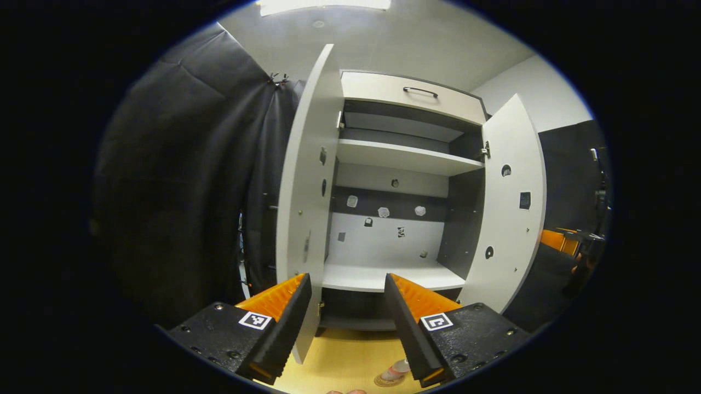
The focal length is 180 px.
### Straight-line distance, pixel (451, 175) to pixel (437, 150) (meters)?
roughly 0.139 m

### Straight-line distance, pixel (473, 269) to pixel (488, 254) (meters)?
roughly 0.085 m

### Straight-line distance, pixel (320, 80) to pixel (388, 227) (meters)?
roughly 0.635 m

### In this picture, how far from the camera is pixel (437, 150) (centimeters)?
roughly 67.2 cm

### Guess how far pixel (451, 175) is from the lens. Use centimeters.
roughly 64.5 cm

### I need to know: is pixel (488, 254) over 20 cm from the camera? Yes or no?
yes

